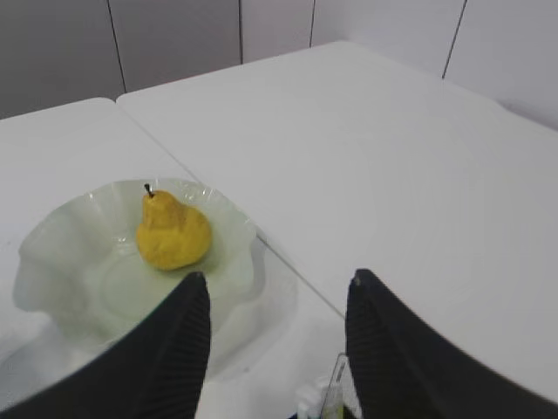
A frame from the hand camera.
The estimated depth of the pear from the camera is 419 mm.
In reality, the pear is 72 mm wide.
